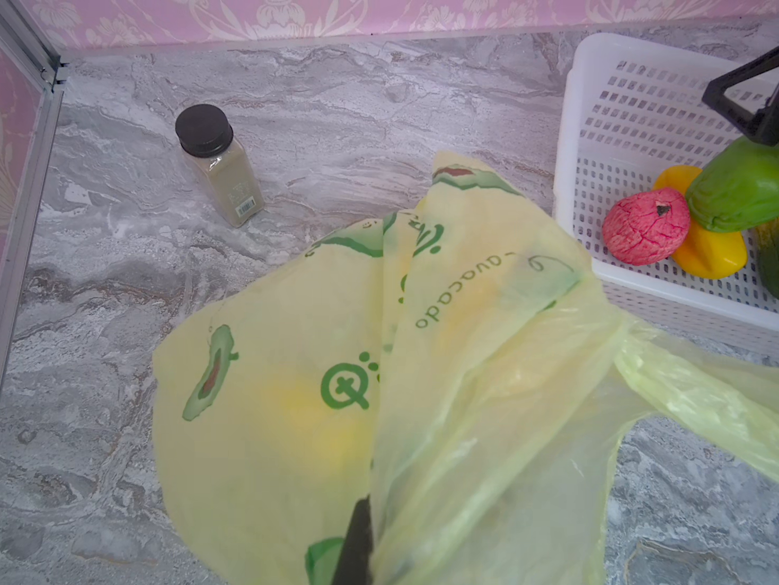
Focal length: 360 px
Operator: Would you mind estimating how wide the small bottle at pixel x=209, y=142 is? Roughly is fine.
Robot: 4cm
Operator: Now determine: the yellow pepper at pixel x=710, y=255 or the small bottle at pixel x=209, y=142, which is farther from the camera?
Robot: the yellow pepper
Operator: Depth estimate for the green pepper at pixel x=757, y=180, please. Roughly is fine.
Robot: 30cm
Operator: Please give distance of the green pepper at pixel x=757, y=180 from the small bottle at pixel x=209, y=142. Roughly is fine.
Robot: 46cm
